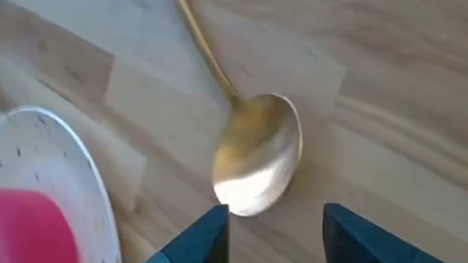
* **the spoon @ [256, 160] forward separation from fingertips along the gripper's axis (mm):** 54
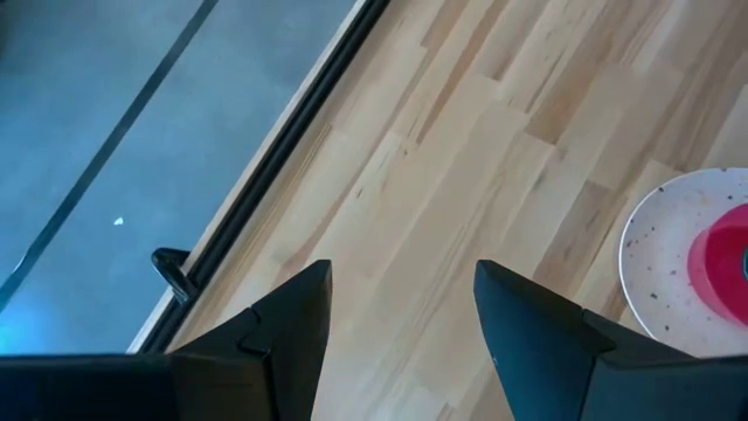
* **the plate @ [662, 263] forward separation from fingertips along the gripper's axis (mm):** 241
